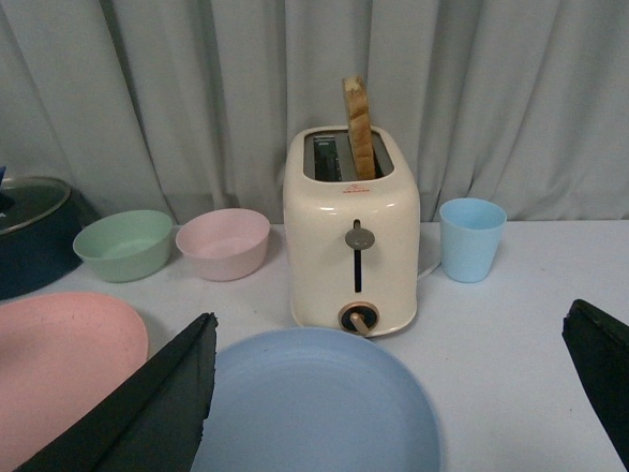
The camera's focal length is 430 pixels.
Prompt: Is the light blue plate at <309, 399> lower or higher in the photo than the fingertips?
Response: The light blue plate at <309, 399> is lower in the photo.

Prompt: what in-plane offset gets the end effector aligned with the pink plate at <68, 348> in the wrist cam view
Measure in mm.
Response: You'd go 286mm left and 260mm down.

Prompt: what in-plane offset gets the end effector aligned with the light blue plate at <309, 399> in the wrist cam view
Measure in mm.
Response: You'd go 35mm left and 254mm down.

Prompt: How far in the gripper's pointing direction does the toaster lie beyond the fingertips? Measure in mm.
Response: The toaster: 231mm.

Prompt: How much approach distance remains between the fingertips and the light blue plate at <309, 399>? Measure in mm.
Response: 168mm from the fingertips.

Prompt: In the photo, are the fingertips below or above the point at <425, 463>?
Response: The fingertips appear above the point at <425, 463> in the photo.

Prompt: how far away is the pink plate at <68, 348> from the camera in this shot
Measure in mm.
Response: Maybe 432mm.

